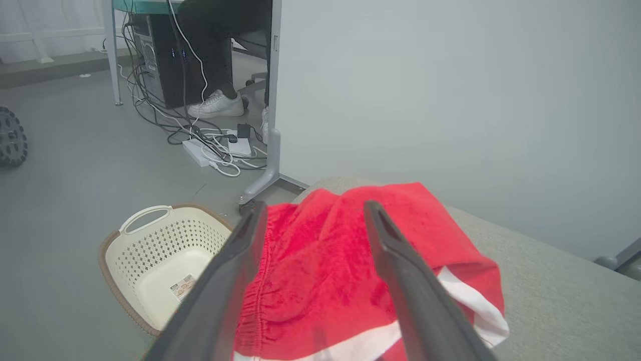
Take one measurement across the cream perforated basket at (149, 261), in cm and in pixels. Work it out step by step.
Real size ≈ 26.0 cm
Edges: (120, 303), (191, 204)
Size in pixels = √((191 − 120)² + (303 − 204)²) = 122 px
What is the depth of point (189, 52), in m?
1.202
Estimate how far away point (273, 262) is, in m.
0.177
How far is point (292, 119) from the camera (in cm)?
76.5
